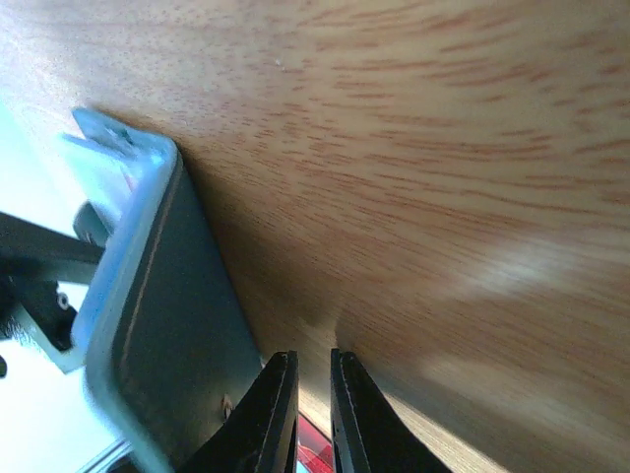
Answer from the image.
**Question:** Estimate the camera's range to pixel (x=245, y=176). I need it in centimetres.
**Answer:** 8.5 cm.

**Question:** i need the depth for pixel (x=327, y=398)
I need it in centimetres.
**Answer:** 12.4 cm.

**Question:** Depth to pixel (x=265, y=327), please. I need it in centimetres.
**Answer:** 13.3 cm.

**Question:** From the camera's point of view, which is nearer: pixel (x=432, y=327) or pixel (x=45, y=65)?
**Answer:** Pixel (x=432, y=327).

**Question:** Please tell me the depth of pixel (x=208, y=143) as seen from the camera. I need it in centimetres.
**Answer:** 9.0 cm.

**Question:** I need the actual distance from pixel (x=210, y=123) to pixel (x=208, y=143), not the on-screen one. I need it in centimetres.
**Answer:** 0.7 cm.

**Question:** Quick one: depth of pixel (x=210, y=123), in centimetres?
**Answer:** 8.4 cm.

